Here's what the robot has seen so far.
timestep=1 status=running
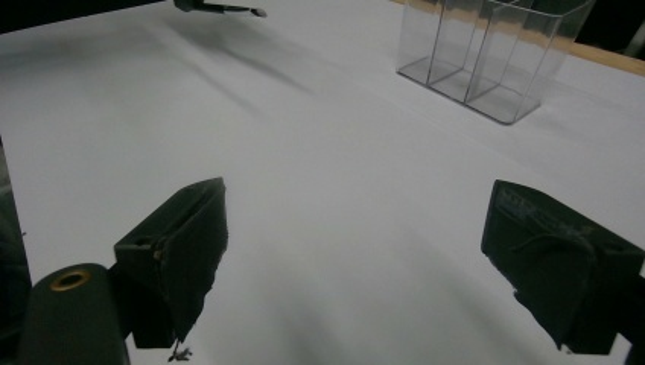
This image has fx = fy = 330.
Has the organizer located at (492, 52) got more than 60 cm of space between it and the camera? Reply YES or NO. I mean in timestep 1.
NO
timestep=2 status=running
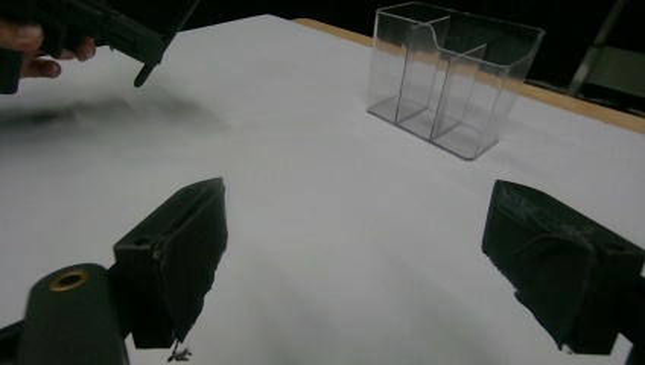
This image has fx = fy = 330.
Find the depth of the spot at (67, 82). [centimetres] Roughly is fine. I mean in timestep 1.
34
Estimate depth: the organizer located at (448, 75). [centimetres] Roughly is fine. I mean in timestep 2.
27
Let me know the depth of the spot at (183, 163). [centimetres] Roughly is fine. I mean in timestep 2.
29
